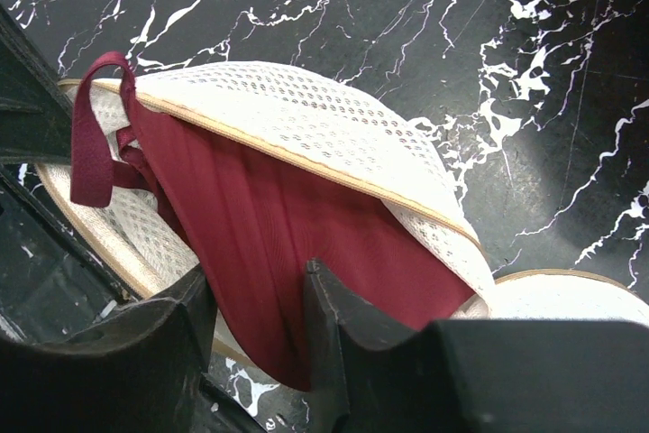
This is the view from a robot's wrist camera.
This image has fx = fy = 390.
If you scanned the image starting at its right edge, which would you reach last, the tan zipper tape at pixel (160, 105) or the dark red bra at pixel (261, 216)?
A) the tan zipper tape B) the dark red bra
A
When the tan zipper tape at pixel (160, 105) and the dark red bra at pixel (261, 216) are slid together sideways, which edge of the dark red bra at pixel (261, 216) makes contact, right or left?
A) left B) right
A
Cropping in from just one edge, from which edge, top or bottom, would the dark red bra at pixel (261, 216) survive longer than the tan zipper tape at pixel (160, 105)?
A) top B) bottom
A
